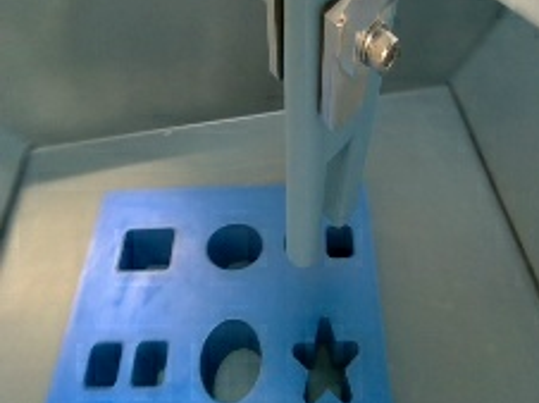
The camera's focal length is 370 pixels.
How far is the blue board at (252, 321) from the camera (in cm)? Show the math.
Real span: about 22.3 cm
Endpoints: (72, 321), (380, 321)
Span in pixels = 380 - 72 = 308 px
Distance from the camera = focal length * real span / span in pixels = 370 * 22.3 / 308 = 26.8 cm
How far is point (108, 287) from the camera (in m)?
0.282
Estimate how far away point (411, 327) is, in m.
0.313
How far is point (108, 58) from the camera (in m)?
0.379
